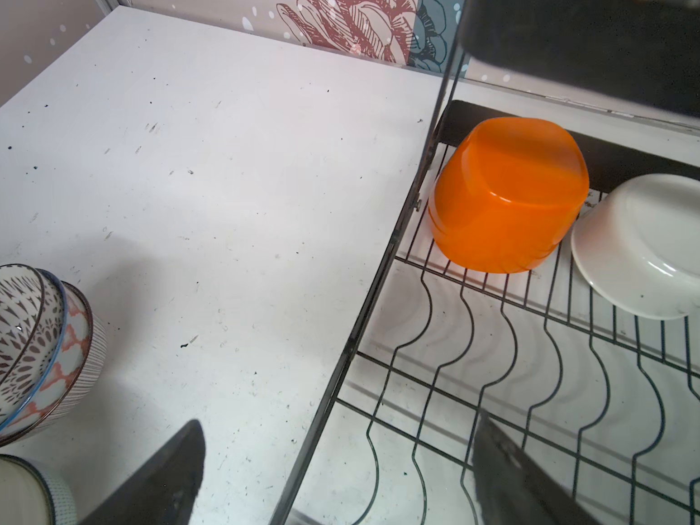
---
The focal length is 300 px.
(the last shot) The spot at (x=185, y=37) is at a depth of 47.4 cm.
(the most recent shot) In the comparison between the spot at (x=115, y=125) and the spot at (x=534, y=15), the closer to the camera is the spot at (x=534, y=15).
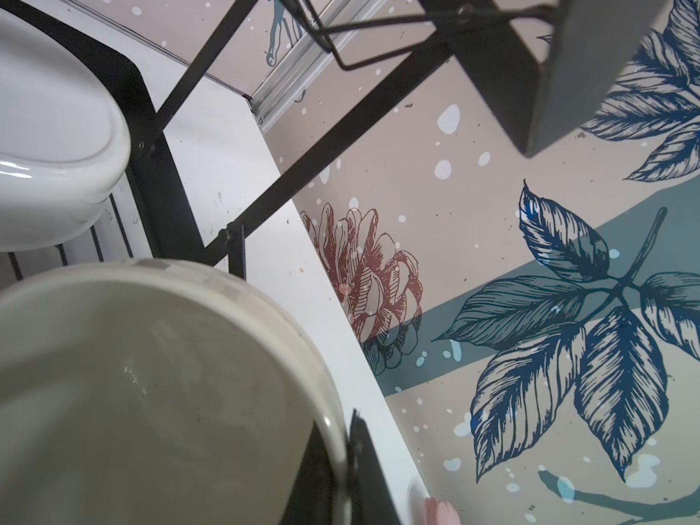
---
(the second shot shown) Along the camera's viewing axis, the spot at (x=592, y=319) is 35.8 cm out.
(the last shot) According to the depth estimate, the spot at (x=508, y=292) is 39.5 cm from the camera.
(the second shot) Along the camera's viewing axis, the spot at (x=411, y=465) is 38.1 cm out.
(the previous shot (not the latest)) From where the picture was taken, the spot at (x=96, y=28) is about 48.9 cm away.
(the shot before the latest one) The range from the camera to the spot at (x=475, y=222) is 24.4 cm.
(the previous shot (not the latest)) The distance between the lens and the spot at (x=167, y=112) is 40.4 cm.
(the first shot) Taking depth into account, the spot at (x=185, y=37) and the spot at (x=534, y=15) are 58.6 cm apart.
